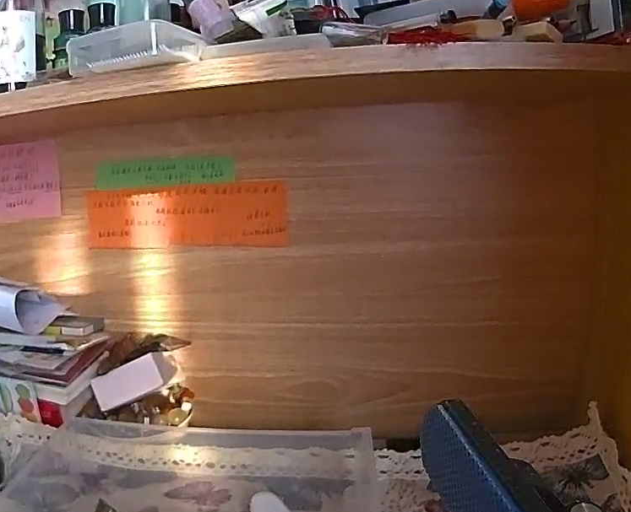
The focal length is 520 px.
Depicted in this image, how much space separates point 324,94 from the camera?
0.355 meters

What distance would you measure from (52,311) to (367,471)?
1.195 feet

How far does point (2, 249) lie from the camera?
1.690 feet

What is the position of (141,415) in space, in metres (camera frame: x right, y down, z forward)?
(-0.160, 0.152, 0.456)

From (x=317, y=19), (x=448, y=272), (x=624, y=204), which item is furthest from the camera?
(x=448, y=272)

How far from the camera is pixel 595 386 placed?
1.488 ft

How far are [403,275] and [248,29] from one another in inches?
11.60

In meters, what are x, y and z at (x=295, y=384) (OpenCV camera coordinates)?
(-0.019, 0.132, 0.529)

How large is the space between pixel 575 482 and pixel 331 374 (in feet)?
0.889

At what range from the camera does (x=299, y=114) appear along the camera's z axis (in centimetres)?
47.4

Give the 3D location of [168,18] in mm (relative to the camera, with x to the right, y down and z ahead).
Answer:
(-109, -189, 370)

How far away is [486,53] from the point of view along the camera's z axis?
10.01 inches

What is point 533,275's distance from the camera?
1.605ft

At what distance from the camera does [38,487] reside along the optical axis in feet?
1.093

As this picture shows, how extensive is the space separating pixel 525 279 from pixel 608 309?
0.092m

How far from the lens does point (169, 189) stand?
0.495 meters

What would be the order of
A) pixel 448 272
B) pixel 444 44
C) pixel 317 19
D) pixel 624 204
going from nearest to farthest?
1. pixel 444 44
2. pixel 317 19
3. pixel 624 204
4. pixel 448 272

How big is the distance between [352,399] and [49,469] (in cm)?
30.5

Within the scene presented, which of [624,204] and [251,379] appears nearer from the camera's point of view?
[624,204]

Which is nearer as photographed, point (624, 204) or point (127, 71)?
point (127, 71)

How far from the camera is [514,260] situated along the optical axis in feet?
1.602

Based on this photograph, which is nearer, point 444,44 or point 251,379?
point 444,44

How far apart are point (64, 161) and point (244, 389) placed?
0.307 meters
